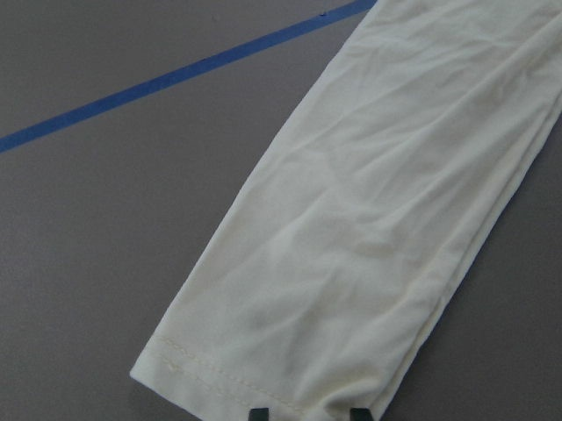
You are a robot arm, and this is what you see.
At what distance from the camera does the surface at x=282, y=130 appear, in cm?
21.6

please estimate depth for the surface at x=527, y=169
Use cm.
19.9

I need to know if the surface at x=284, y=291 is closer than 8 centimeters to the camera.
no

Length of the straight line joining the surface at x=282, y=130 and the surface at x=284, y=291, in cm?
8.7

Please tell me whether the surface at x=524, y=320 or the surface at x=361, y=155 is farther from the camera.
surface at x=361, y=155

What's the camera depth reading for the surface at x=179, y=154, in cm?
21.7

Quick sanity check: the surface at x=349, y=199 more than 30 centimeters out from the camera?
no

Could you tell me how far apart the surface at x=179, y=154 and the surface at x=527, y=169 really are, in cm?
17.5

